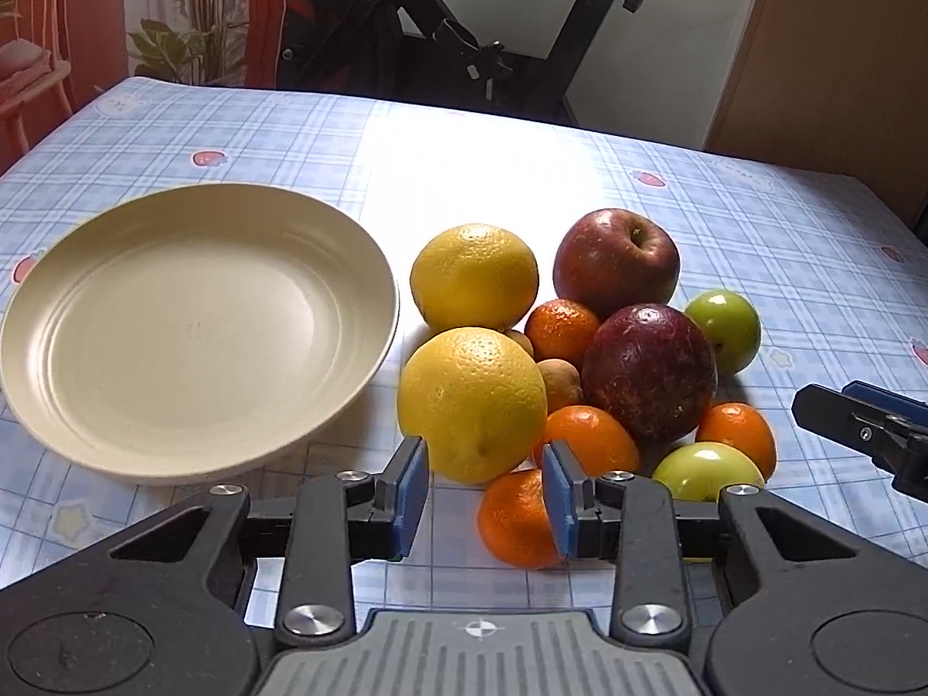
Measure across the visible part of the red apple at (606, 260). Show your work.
Actual span ≈ 6.2 cm
Opposite edges: (564, 236), (671, 296)
Span in pixels = √((671 - 564)² + (296 - 236)²) = 123 px
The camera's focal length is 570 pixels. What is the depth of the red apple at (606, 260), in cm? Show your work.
Distance from the camera = focal length × actual span / span in pixels = 570 × 6.2 / 123 = 28.7 cm
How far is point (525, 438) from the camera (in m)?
0.196
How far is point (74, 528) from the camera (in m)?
0.166
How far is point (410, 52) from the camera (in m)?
1.098
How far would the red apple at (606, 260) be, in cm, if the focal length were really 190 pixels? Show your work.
Distance from the camera = focal length × actual span / span in pixels = 190 × 6.2 / 123 = 9.6 cm
